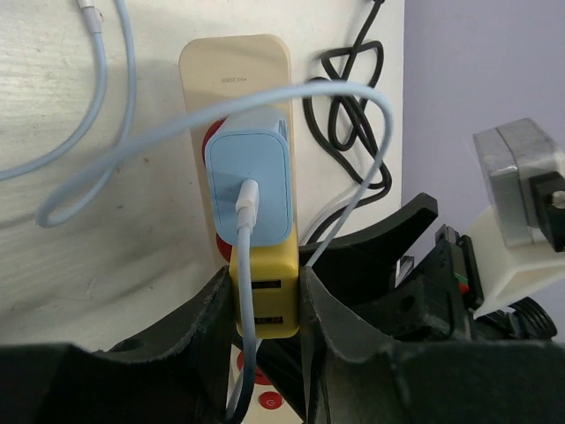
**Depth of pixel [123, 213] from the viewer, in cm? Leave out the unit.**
16.7

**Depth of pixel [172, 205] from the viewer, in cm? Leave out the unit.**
19.1

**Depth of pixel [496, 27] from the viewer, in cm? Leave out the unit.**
47.4

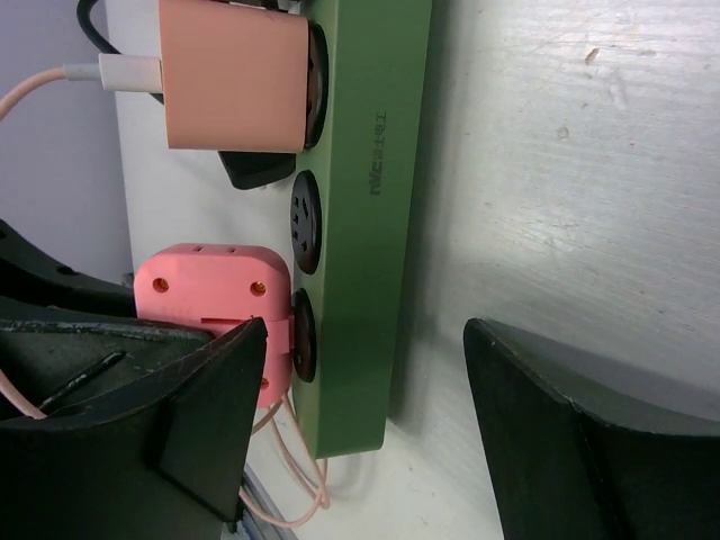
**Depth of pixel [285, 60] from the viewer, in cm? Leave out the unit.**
13.7

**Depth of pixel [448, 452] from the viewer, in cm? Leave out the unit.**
17.3

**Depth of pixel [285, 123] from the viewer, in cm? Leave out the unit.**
14.2

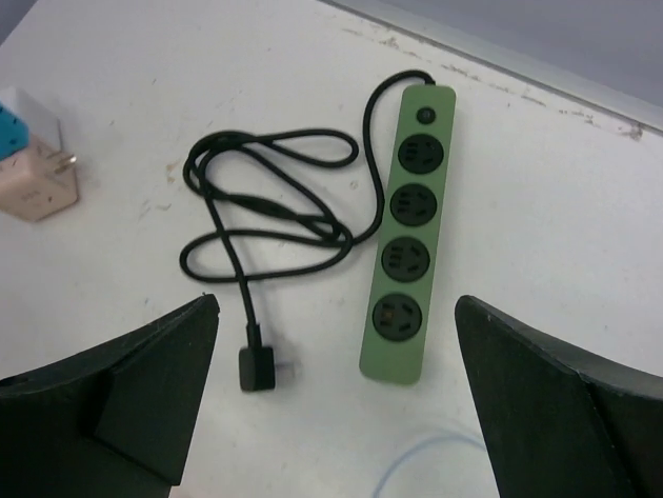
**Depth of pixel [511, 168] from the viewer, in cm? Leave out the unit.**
35.0

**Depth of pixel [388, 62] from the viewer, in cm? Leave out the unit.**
39.8

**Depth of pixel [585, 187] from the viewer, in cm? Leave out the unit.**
33.5

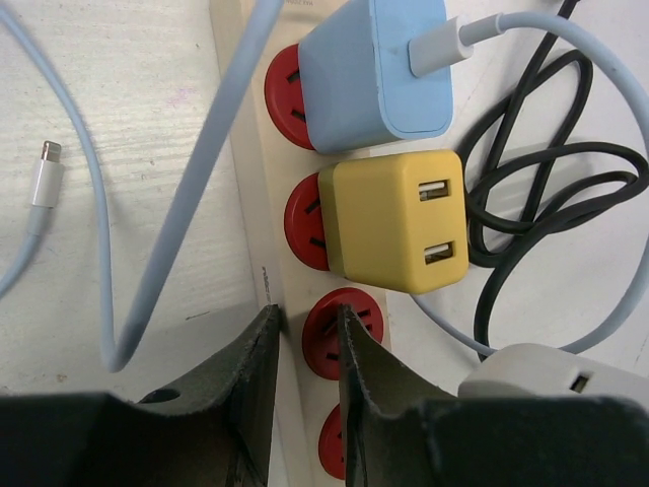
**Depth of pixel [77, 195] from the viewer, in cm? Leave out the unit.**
13.0

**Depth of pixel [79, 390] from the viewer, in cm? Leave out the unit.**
13.5

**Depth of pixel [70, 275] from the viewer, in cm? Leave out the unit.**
13.1

